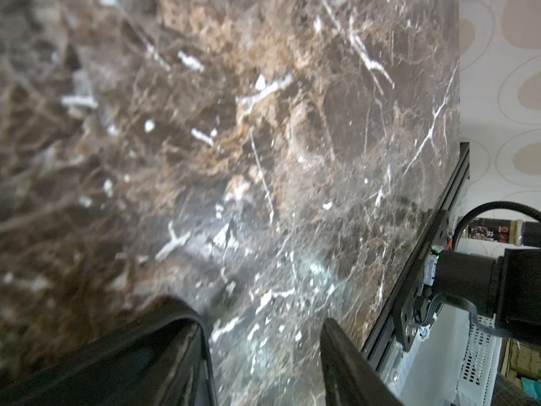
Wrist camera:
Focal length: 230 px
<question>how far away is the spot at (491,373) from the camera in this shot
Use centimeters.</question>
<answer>Looks like 72.5 cm.</answer>
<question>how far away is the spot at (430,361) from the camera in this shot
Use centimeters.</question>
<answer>Looks like 38.2 cm.</answer>
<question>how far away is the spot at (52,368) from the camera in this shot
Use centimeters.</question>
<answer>Looks like 6.5 cm.</answer>
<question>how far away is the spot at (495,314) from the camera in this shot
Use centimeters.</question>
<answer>Looks like 24.6 cm.</answer>
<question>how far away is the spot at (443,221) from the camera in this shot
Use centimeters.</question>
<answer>Looks like 34.5 cm.</answer>
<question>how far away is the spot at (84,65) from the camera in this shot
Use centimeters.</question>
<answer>Looks like 6.7 cm.</answer>
